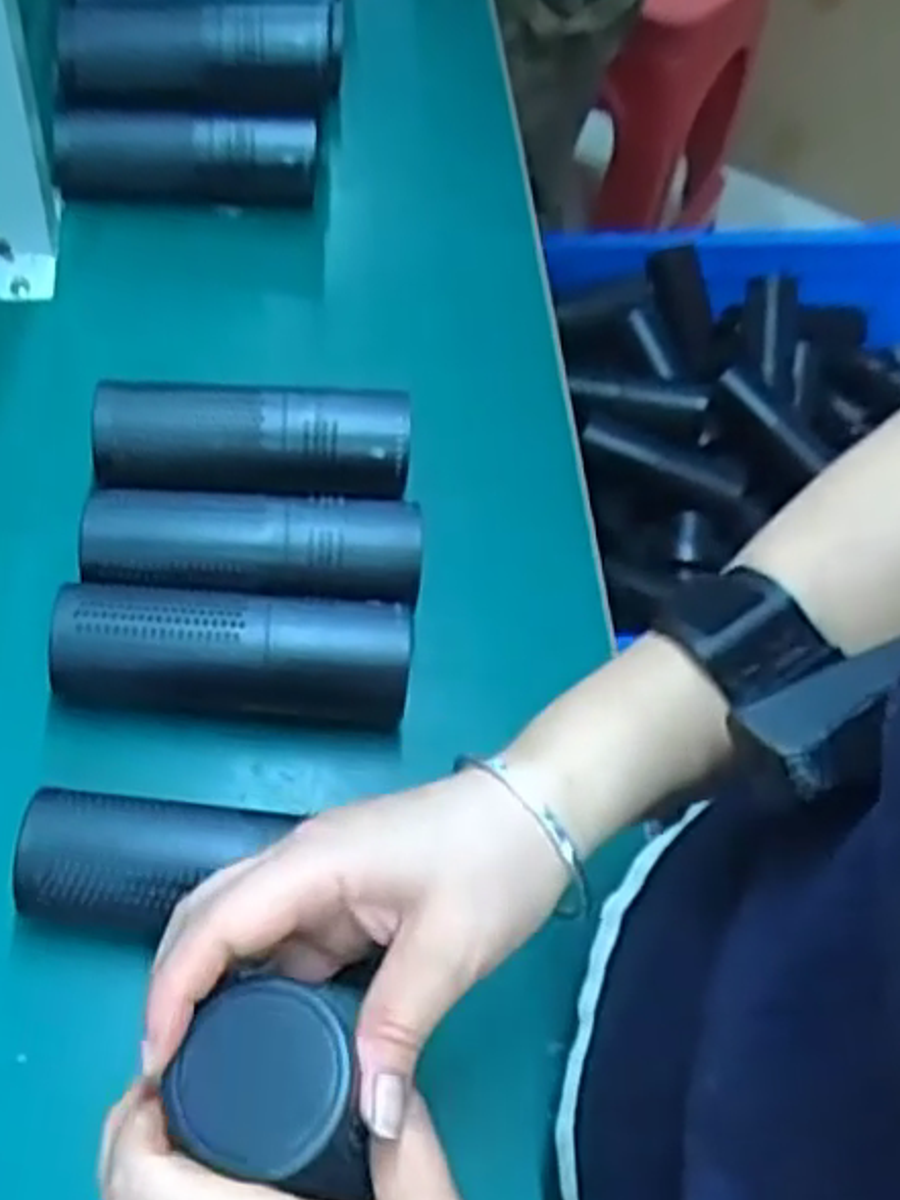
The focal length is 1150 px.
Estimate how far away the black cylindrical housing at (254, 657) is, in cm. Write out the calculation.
Opposite edges: (48, 638), (409, 671)
True size ≈ 17.2 cm
Size in the image = sqrt((409 - 48)^2 + (671 - 638)^2) = 363 px
Distance from the camera = focal length * true size / size in the image = 1150 * 17.2 / 363 = 54.5 cm
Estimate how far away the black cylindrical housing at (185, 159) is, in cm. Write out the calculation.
Opposite edges: (53, 153), (319, 164)
True size ≈ 16.9 cm
Size in the image = sqrt((319 - 53)^2 + (164 - 153)^2) = 266 px
Distance from the camera = focal length * true size / size in the image = 1150 * 16.9 / 266 = 73.1 cm
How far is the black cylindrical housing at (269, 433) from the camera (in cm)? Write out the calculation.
Opposite edges: (91, 433), (409, 445)
True size ≈ 16.9 cm
Size in the image = sqrt((409 - 91)^2 + (445 - 433)^2) = 318 px
Distance from the camera = focal length * true size / size in the image = 1150 * 16.9 / 318 = 61.1 cm
